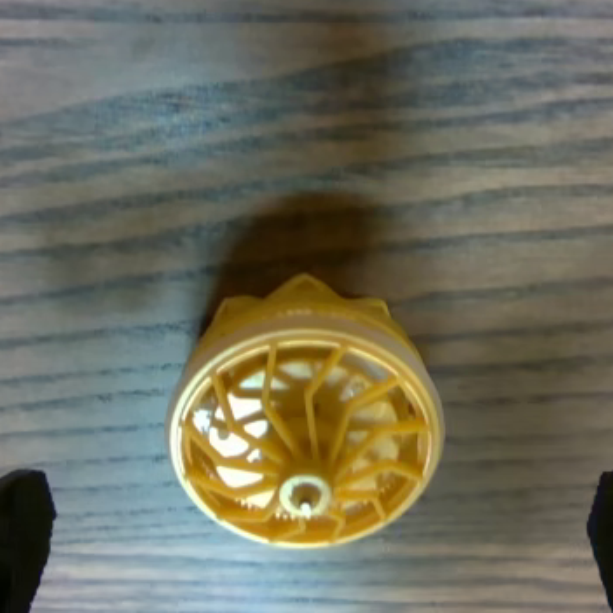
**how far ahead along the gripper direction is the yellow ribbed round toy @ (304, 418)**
Roughly 1.0 centimetres.

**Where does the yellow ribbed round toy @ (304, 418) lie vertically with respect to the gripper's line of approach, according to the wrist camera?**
1.0 centimetres up in the wrist view.

